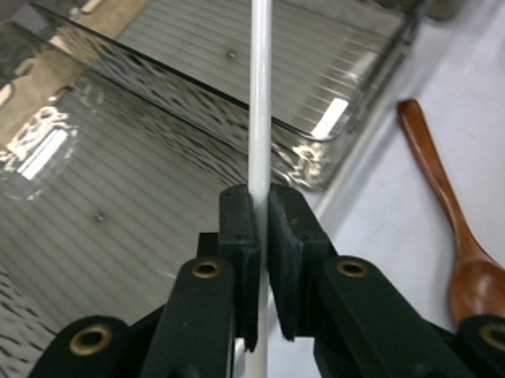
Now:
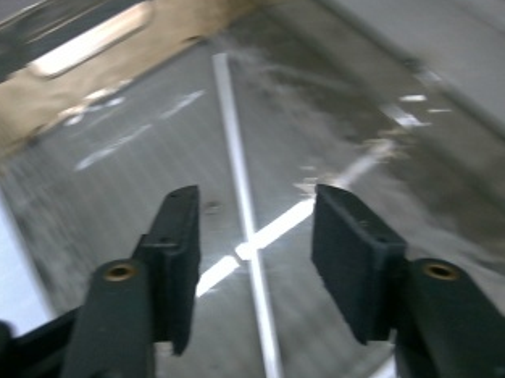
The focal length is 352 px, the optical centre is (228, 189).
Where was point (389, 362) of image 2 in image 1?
hidden
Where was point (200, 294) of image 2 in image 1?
hidden
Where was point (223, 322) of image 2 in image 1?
[125, 297]
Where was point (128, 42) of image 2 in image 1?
[6, 110]
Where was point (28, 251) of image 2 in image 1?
out of view
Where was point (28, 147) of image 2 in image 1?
out of view
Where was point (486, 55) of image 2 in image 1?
[288, 27]
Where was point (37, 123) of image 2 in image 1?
out of view
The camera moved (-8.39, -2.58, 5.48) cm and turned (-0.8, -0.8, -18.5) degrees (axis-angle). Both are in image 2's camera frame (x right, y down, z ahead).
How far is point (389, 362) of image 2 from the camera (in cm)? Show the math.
Match in image 1: hidden, so can't triangulate
Estimated depth ~ 17.4 cm
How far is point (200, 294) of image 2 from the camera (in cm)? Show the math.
Match in image 1: hidden, so can't triangulate
Estimated depth ~ 19.3 cm
